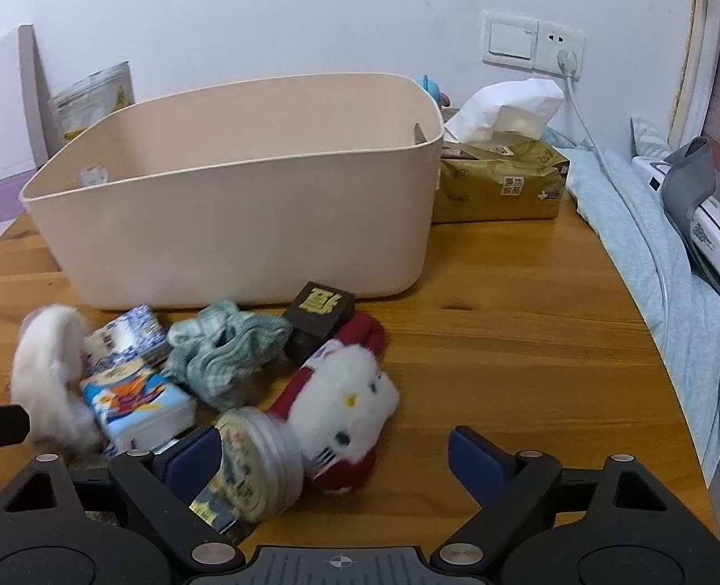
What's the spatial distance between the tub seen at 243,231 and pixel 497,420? 18.2 cm.
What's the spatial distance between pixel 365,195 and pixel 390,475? 14.9 cm.
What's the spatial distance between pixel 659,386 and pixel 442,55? 56.2 cm.
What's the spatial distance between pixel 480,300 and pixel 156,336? 22.5 cm.
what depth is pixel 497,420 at 22.4 cm.
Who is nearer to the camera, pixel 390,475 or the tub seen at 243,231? Pixel 390,475.
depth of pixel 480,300 29.7 cm.
